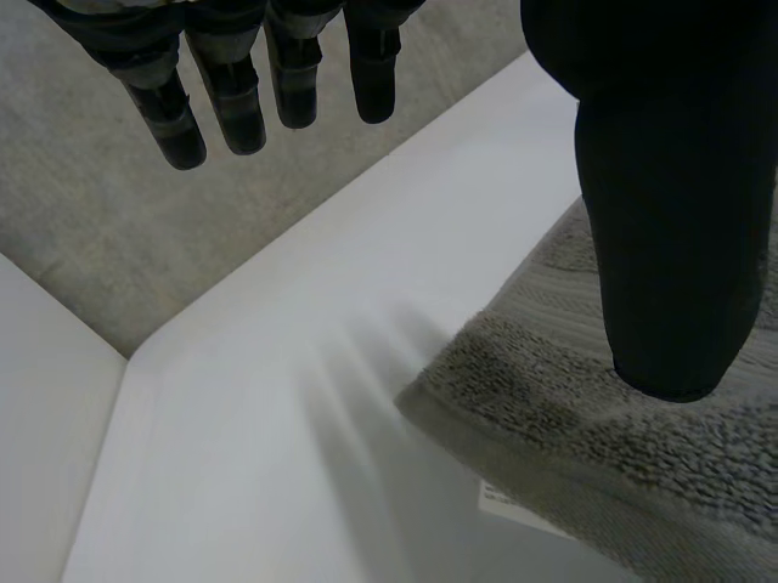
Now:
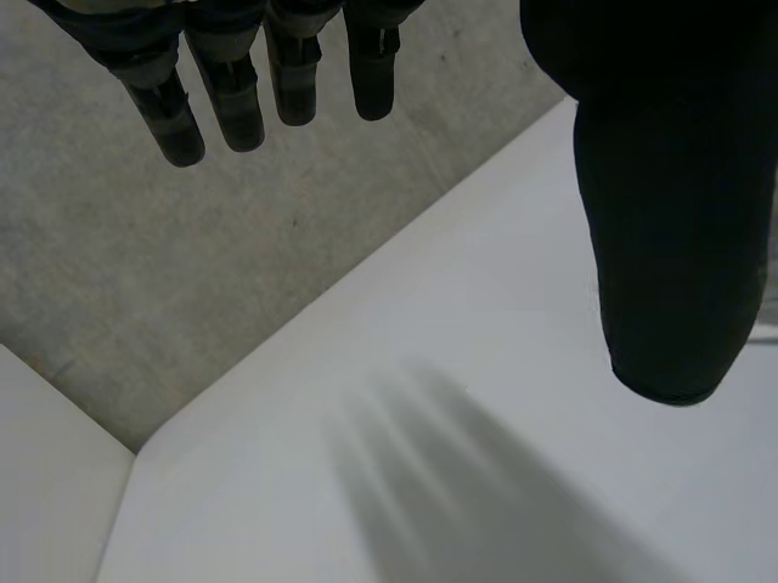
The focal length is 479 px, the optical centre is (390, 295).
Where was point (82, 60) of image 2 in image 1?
out of view
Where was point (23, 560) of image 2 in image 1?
[22, 445]
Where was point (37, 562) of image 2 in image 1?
[35, 448]
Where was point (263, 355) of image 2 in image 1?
[257, 265]
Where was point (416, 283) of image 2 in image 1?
[420, 194]
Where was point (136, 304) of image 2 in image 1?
[125, 205]
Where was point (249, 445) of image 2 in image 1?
[246, 347]
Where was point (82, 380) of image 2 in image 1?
[70, 282]
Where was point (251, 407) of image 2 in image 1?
[246, 313]
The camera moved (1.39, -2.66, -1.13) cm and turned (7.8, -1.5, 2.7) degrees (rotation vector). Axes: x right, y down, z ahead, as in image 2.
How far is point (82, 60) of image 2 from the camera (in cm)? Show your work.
In image 1: out of view, so can't triangulate
Depth ≈ 53.3 cm
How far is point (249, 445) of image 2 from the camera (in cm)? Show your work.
In image 1: (246, 347)
Lens distortion: small
Without the rotation = (246, 347) rotated by (-7.8, 1.5, -2.7) degrees = (260, 420)
Disparity in y = 420 − 445 = -25 px
Pixels from centre = 420 − 295 = 125 px
Depth = (focal length × move down − pixels from centre × move ahead) / disparity = (479 × (-2.66) − 125 × (-1.13)) / (-25) = (-1274.14 − (-141.25)) / (-25) = -1132.89 / (-25) = 45.3 cm
